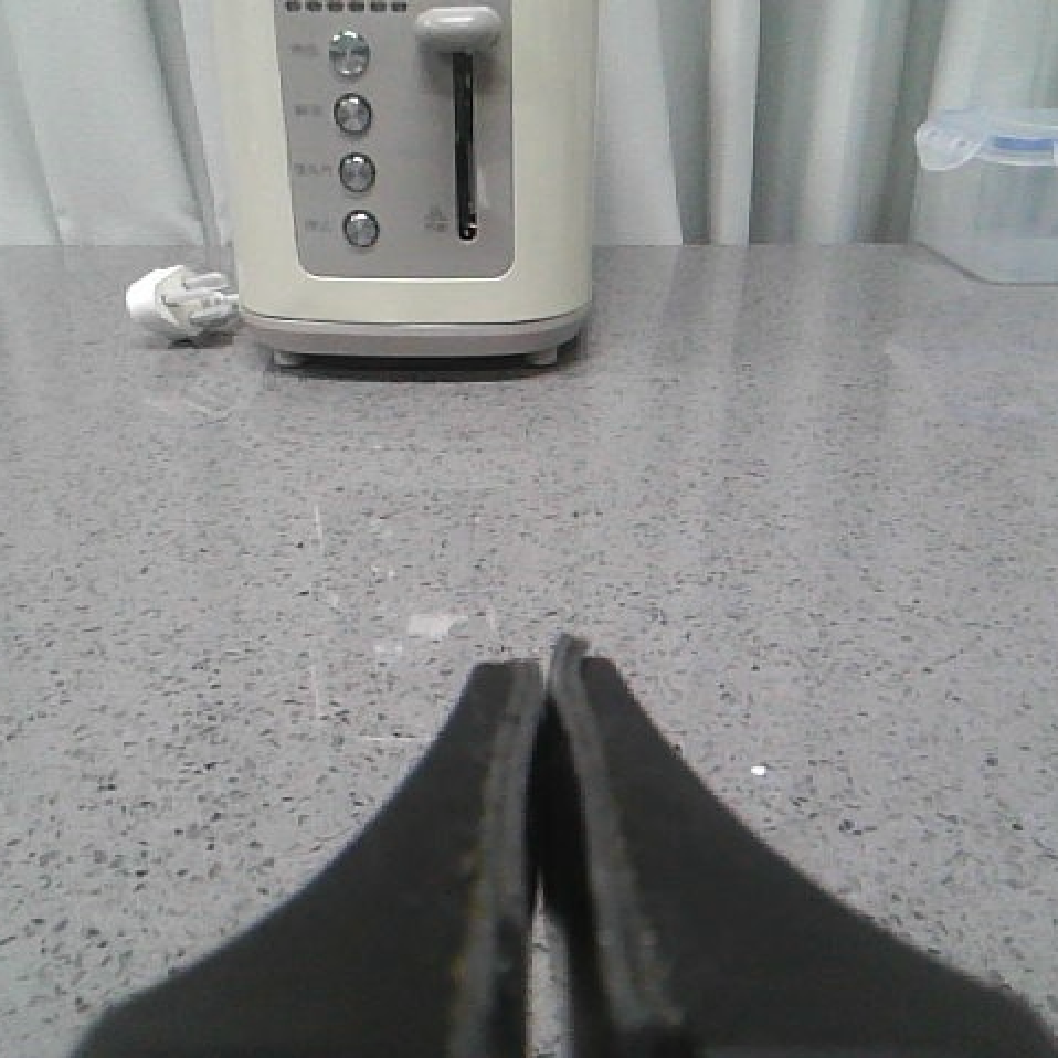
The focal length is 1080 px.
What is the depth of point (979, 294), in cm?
57.1
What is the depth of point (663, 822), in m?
0.08
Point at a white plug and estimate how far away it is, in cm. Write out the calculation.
Pixel: (184, 299)
Edges: (181, 266), (181, 341)
Span in pixels = 341 - 266 = 75 px
Physical span ≈ 3.4 cm
Distance = focal length × physical span / span in pixels = 1080 × 3.4 / 75 = 49.0 cm
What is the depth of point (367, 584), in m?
0.30
